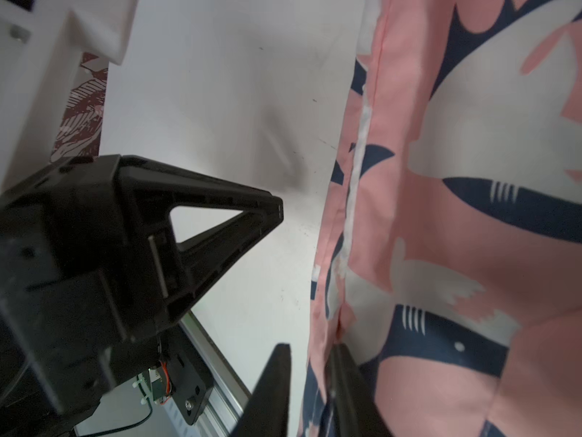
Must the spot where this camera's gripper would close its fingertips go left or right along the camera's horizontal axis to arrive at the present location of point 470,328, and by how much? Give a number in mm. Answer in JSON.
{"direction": "right", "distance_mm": 72}

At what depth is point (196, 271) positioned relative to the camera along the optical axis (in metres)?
0.103

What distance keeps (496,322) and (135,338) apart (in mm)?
141

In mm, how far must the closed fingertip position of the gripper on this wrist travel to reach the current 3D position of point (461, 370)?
71

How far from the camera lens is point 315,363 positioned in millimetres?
116

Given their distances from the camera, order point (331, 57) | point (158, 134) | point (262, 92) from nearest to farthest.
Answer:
point (331, 57) < point (262, 92) < point (158, 134)

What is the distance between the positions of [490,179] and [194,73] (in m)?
0.240

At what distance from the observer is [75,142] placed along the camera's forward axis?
1.304ft

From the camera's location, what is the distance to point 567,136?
8.3 cm

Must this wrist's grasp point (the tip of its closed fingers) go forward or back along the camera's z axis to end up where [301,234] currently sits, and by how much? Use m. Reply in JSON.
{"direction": "forward", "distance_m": 0.075}

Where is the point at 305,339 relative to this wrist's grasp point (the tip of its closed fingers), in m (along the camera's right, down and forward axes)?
(0.004, 0.031, 0.082)

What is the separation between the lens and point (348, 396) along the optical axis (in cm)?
6.6

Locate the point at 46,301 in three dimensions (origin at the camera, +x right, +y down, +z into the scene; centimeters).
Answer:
(-7.2, 2.3, 7.8)

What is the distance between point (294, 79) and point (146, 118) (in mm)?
207

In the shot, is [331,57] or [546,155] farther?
[331,57]

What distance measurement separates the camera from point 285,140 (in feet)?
0.562

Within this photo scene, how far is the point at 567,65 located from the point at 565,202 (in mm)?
47

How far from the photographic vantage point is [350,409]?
0.204 feet

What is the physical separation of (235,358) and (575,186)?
0.822 ft

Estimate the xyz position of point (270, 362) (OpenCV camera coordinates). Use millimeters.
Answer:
(-7, 44, 81)

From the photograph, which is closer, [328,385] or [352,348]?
[328,385]

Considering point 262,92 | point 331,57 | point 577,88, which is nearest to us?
point 577,88

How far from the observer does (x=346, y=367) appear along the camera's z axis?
0.253ft

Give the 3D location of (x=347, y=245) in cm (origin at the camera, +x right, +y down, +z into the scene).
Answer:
(2.8, 1.3, 12.0)

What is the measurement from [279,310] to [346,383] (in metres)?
0.123

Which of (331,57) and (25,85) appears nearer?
(25,85)

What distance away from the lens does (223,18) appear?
198 millimetres
